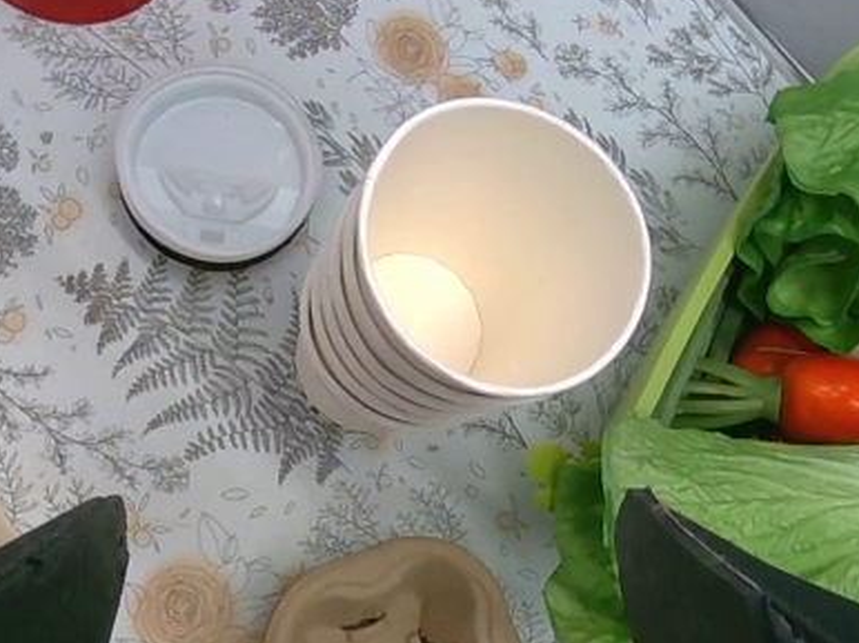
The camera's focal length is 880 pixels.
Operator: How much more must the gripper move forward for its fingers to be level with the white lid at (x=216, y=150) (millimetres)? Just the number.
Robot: 269
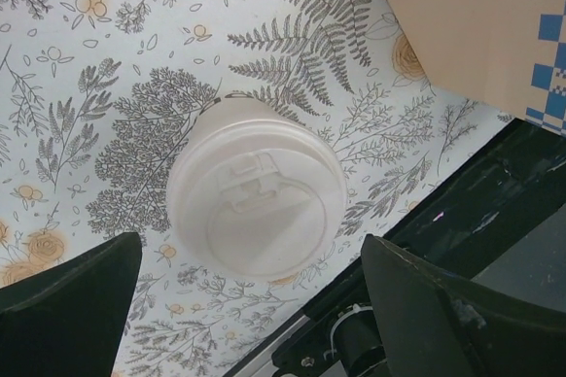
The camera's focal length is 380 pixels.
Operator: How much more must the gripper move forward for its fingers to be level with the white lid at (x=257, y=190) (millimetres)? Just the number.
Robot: 29
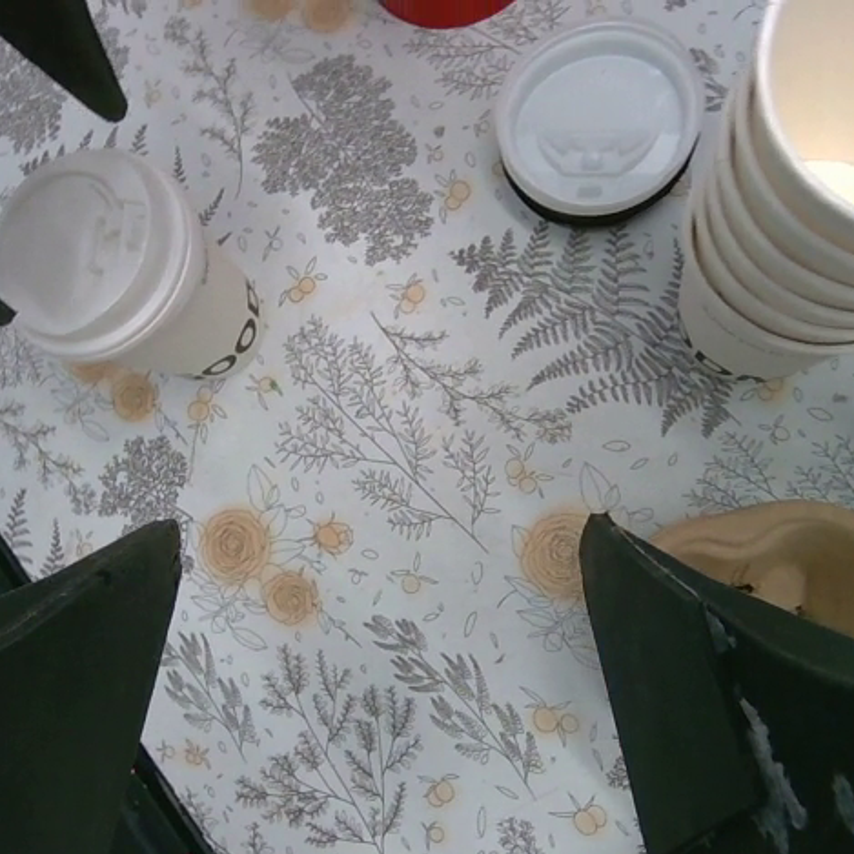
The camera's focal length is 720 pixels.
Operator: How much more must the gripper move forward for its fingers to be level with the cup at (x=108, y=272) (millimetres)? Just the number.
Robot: 146
